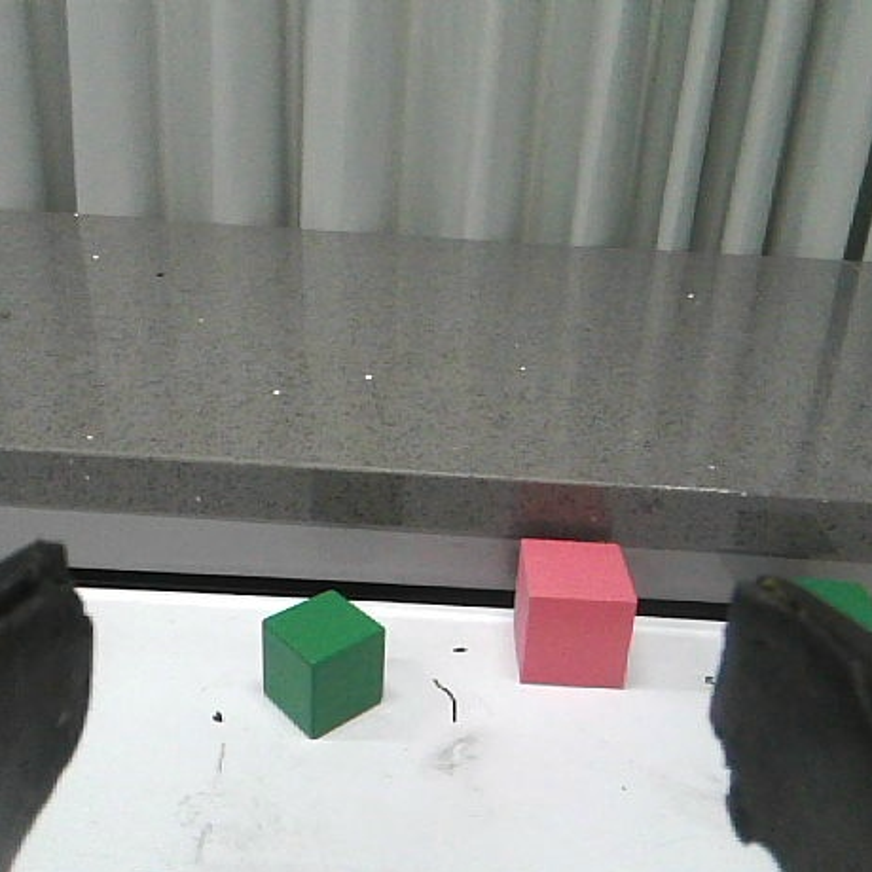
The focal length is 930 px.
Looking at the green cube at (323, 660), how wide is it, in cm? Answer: Looks like 7.6 centimetres.
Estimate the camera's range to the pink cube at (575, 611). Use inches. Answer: It's roughly 20.2 inches from the lens.
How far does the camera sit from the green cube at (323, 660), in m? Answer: Looks like 0.469 metres.
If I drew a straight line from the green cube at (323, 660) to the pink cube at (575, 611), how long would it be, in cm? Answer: Somewhere around 14.2 centimetres.
